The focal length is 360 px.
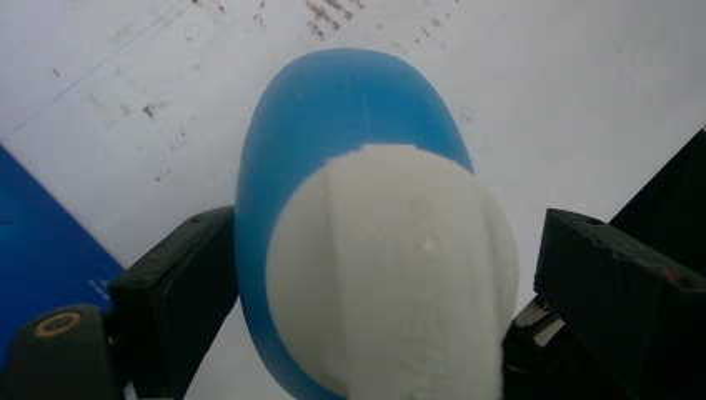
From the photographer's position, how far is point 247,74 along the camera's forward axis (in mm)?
229

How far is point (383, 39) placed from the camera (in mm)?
240

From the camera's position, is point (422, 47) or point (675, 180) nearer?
point (422, 47)

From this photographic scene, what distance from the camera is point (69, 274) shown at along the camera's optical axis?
17.2cm

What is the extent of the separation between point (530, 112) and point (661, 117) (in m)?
0.103

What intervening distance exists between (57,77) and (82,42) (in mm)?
26

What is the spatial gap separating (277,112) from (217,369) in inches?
8.16

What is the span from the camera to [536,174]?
0.820ft

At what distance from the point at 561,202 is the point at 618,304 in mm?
206

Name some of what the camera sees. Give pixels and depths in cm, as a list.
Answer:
- blue bottle (350, 107): 6.3 cm

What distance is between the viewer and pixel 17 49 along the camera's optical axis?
0.215 meters

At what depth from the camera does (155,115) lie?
222 mm

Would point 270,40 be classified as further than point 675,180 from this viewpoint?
No

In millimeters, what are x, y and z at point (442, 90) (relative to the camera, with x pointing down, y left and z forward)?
(-74, -60, 244)

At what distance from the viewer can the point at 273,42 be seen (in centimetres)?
23.2

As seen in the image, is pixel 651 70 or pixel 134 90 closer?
pixel 134 90

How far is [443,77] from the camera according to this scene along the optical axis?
244mm

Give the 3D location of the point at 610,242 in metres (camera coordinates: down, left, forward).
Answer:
(0.009, -0.053, 0.074)
